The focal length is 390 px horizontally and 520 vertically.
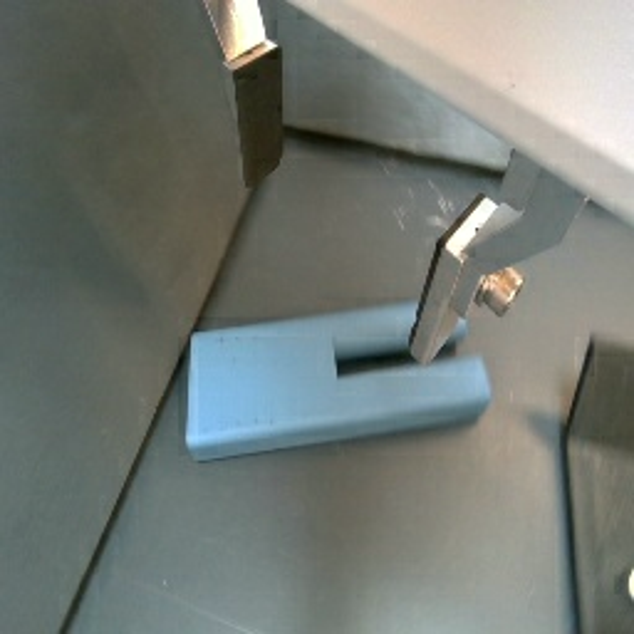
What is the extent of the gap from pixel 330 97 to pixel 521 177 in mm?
229

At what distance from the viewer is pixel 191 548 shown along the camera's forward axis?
18.0 centimetres

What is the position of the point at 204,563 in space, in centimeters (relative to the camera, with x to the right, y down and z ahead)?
(-4.9, 8.4, 17.7)

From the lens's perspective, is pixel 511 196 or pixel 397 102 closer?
pixel 511 196

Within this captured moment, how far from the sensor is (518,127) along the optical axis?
0.061 metres

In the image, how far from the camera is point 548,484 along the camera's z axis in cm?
18.9

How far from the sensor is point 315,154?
30.3cm

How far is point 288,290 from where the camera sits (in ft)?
0.804

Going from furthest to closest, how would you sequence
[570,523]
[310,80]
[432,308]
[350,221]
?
[310,80] > [350,221] > [570,523] > [432,308]

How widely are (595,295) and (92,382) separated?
288mm

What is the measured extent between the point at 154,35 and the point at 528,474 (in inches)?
11.05

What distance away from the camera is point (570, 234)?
26.1 centimetres

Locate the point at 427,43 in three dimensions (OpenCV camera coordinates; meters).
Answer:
(0.020, -0.036, 0.066)

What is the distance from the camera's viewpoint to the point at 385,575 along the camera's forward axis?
0.174m

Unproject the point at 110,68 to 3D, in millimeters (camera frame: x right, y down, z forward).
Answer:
(-110, -104, 211)

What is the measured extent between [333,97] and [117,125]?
0.157 meters

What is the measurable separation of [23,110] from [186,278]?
0.314 feet

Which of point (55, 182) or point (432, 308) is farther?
point (55, 182)

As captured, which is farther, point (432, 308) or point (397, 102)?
point (397, 102)

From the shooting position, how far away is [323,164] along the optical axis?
29.7 centimetres

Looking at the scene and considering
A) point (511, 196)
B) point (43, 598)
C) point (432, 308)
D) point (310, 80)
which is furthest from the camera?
point (310, 80)

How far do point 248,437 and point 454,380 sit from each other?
0.103 metres

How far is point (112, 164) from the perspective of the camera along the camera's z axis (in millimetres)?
205
